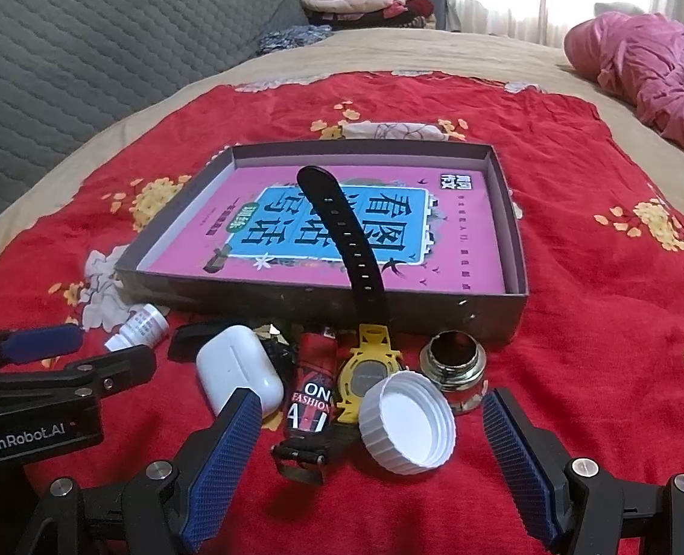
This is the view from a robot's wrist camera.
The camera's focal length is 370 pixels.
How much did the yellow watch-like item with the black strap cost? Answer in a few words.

Can't tell from the photo.

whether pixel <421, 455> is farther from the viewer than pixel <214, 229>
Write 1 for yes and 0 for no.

0

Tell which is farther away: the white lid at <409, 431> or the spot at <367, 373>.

Depth comparison of the white lid at <409, 431> and the spot at <367, 373>: the farther is the spot at <367, 373>.

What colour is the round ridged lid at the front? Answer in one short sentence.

The lid is white.

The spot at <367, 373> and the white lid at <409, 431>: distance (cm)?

The actual distance between the spot at <367, 373> and the white lid at <409, 431> is close to 5.1 centimetres.

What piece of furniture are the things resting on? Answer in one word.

Bed

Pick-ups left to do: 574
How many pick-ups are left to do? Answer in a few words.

574 pick-ups

